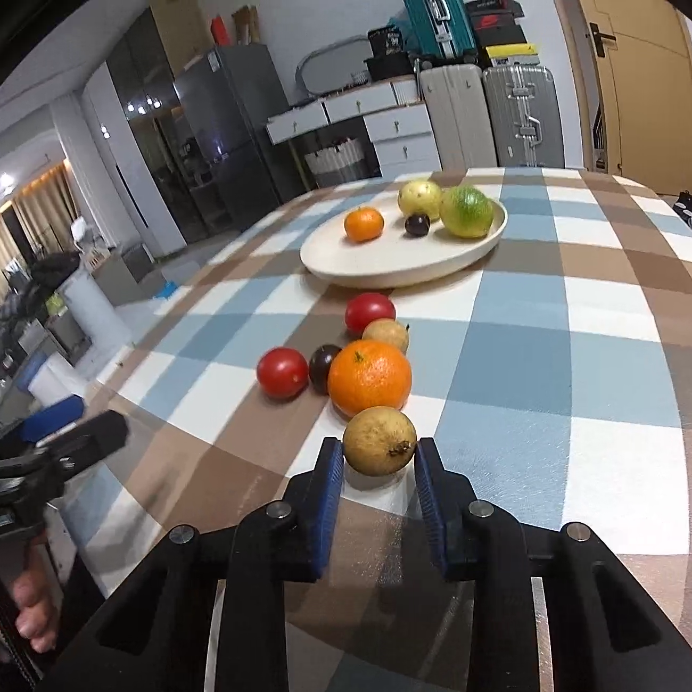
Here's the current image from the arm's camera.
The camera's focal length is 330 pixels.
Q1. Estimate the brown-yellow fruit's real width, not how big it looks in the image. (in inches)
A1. 1 inch

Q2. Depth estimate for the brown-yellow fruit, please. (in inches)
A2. 5 inches

